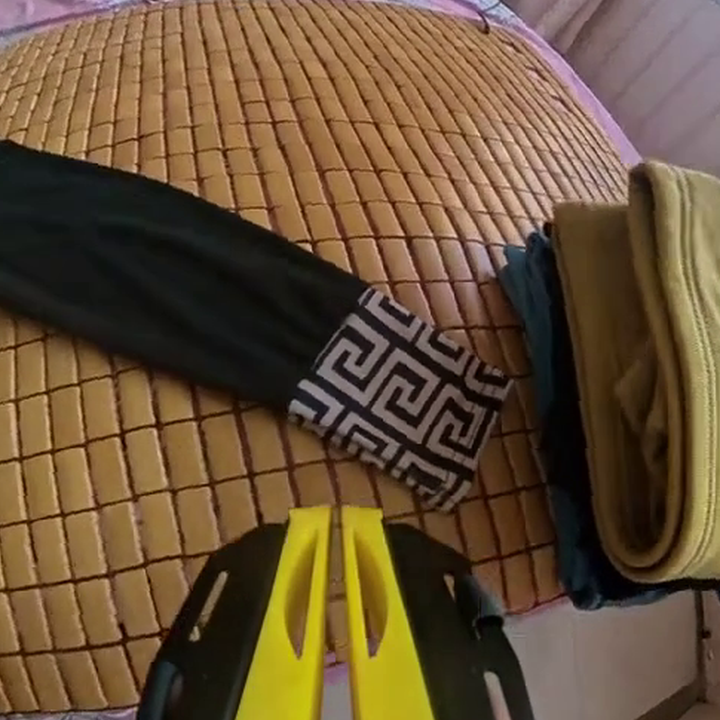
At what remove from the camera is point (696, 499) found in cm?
14.1

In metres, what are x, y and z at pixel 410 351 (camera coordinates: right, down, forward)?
(0.034, -0.007, 0.290)

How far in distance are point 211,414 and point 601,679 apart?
128.0 cm

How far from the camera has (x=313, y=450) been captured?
25.4 centimetres

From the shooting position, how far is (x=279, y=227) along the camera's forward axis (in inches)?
12.60

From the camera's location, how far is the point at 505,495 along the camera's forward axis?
26.5 cm

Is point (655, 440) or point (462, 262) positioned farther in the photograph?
point (462, 262)

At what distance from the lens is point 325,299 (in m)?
0.295

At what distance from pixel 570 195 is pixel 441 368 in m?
0.311

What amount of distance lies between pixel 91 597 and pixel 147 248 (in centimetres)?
23.9

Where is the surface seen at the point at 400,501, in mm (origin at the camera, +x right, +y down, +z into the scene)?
(26, 86, 250)

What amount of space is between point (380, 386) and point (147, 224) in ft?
0.688

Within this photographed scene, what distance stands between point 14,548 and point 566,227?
403mm

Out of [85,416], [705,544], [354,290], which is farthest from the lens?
[354,290]

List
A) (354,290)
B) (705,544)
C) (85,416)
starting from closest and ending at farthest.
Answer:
(705,544) < (85,416) < (354,290)

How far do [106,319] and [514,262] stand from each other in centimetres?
29.8

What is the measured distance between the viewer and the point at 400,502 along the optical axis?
250 millimetres

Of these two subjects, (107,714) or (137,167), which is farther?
(137,167)

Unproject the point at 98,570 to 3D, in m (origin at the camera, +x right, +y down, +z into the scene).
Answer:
(-0.158, 0.114, 0.195)

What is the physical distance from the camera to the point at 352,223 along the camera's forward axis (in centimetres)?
33.6

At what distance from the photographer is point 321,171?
1.177 ft

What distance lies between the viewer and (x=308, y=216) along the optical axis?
330 millimetres

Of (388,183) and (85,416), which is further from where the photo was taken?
(388,183)
